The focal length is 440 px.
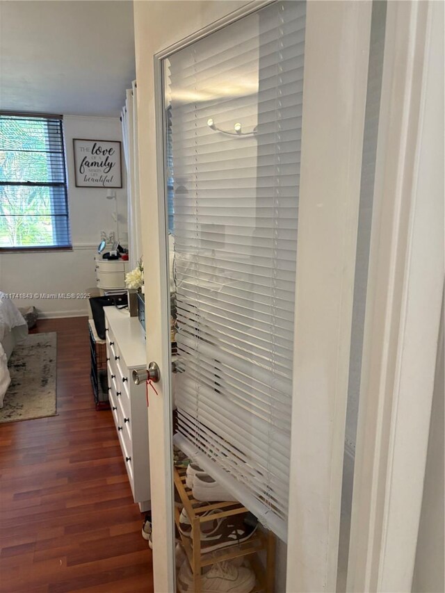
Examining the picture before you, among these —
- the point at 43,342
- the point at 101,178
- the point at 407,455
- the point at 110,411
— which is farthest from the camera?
the point at 101,178

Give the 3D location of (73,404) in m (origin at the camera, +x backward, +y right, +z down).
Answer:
(-3.22, -1.08, 0.79)

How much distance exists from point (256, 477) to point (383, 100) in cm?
78

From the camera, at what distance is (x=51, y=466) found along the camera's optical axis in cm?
247

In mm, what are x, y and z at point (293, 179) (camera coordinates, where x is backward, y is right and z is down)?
(-785, 126, -208)

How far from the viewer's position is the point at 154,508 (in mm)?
1379

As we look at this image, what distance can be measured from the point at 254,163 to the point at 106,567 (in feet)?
5.66

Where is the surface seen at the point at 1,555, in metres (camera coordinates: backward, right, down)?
(-1.84, -0.92, 1.08)

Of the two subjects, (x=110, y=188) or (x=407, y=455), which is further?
(x=110, y=188)

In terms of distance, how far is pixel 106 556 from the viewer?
1848 millimetres

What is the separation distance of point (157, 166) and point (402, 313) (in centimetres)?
75

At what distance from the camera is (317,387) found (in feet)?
2.31

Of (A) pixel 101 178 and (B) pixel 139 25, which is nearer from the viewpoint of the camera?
(B) pixel 139 25

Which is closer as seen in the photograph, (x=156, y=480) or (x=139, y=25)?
(x=139, y=25)

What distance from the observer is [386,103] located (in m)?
0.59

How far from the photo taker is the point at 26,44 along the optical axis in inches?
120

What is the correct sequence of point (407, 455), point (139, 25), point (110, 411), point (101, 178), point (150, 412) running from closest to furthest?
point (407, 455), point (139, 25), point (150, 412), point (110, 411), point (101, 178)

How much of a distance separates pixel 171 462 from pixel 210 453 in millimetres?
168

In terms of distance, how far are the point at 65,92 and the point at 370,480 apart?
14.9 feet

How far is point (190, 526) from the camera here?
1.26m

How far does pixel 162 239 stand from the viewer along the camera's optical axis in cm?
116

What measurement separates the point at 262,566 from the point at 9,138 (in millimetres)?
5373

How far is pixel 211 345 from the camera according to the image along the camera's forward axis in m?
1.10
